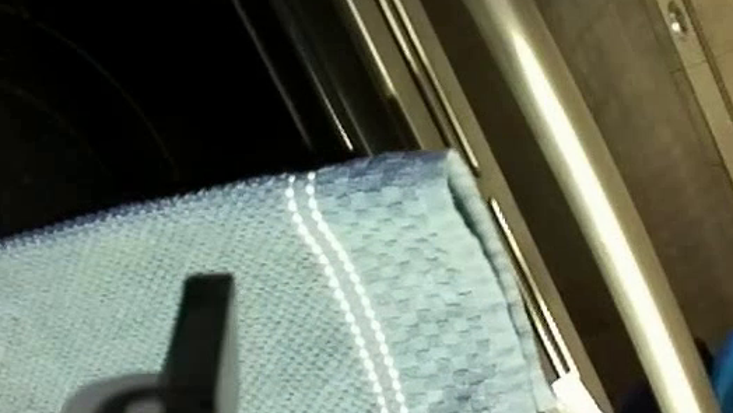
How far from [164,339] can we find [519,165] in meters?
0.183

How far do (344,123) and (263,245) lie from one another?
0.060m

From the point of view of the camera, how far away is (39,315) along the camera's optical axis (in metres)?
0.498

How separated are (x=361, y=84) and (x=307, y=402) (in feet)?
0.455

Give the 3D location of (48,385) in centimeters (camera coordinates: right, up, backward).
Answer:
(-16.2, -9.1, -51.5)

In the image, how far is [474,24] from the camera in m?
0.446

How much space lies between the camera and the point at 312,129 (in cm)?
41.2

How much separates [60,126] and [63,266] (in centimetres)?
6.6

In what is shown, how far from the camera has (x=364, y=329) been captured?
416mm

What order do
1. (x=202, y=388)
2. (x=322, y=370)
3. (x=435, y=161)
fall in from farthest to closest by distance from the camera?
1. (x=322, y=370)
2. (x=435, y=161)
3. (x=202, y=388)

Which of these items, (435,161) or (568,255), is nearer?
(435,161)

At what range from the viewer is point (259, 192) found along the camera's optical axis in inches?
16.08

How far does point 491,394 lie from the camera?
40.6 cm

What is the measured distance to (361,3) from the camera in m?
0.423

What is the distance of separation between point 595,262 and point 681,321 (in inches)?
1.92

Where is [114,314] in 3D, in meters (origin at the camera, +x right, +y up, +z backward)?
(-0.119, -0.051, -0.476)

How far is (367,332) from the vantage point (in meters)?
0.416

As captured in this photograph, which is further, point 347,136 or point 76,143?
point 76,143

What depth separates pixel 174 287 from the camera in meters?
0.451

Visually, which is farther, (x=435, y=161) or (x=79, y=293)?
(x=79, y=293)

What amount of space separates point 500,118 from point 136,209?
0.549 ft

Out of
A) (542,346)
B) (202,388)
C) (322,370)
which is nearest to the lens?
(202,388)

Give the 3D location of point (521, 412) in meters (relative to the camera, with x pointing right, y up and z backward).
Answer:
(0.060, -0.081, -0.402)
